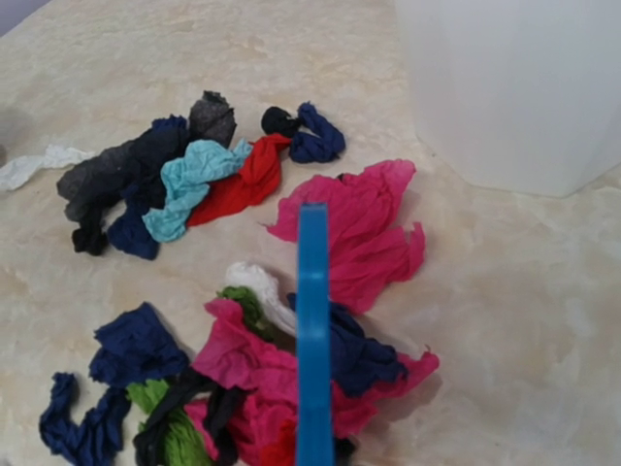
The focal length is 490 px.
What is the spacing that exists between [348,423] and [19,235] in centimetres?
30.7

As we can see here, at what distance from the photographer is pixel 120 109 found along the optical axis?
449 mm

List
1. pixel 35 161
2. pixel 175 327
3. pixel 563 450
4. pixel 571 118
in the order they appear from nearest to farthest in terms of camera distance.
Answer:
pixel 563 450 < pixel 571 118 < pixel 175 327 < pixel 35 161

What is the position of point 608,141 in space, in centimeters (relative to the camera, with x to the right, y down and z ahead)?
(17.9, -5.4, 26.3)

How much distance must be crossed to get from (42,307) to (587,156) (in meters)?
0.37

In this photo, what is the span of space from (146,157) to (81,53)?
0.910ft

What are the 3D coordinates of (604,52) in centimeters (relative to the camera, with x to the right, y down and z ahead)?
(14.0, -8.4, 20.3)

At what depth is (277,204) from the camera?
0.34m

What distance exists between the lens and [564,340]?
24.6cm

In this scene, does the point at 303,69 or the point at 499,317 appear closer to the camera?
the point at 499,317

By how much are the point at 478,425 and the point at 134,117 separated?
1.238ft

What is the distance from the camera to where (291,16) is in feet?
1.64

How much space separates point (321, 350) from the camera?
0.11 meters

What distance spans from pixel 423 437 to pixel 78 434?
0.19m

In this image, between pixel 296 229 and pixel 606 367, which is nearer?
pixel 606 367

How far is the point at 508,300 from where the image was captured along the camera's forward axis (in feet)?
0.87

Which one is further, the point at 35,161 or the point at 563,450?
the point at 35,161

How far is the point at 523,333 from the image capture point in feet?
0.83

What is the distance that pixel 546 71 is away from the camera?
0.22 metres

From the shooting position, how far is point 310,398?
11.5cm

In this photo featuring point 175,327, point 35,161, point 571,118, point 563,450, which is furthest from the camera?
point 35,161

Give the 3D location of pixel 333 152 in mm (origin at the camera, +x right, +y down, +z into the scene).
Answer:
(19, -57, 349)

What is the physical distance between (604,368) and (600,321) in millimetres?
28
